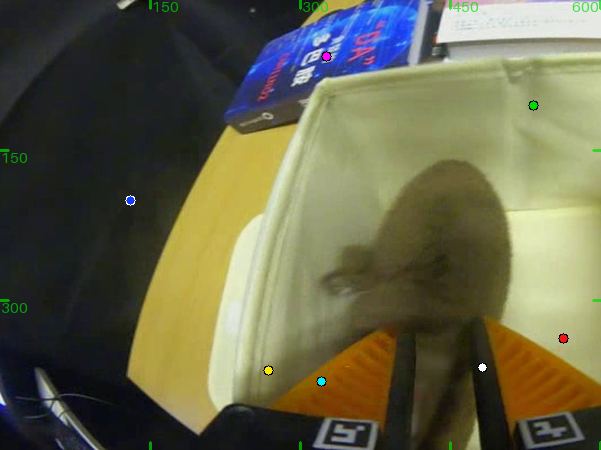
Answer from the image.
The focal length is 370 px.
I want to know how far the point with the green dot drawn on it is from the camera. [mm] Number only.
141
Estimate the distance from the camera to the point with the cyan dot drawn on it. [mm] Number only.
107
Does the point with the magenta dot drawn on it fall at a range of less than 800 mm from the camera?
yes
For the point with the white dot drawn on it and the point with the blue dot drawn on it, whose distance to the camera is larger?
point with the blue dot drawn on it
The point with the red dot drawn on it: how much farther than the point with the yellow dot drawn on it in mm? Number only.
68
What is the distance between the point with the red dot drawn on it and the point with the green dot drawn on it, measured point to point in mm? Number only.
180
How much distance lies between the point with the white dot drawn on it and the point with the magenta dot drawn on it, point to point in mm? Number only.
383
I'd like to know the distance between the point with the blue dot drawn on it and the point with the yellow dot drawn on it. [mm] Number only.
755
